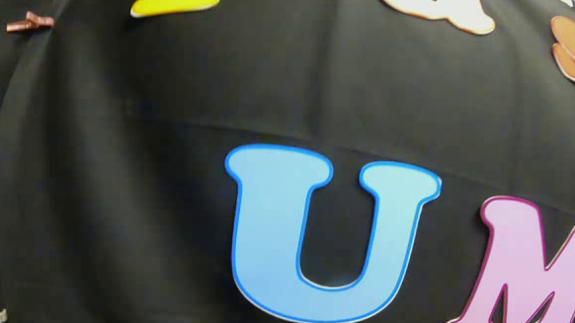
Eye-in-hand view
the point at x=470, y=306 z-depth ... 0.413 meters
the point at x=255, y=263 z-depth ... 0.449 meters
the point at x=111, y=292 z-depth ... 0.438 meters
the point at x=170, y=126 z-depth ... 0.481 meters
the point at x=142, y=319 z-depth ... 0.433 meters
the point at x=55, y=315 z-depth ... 0.419 meters
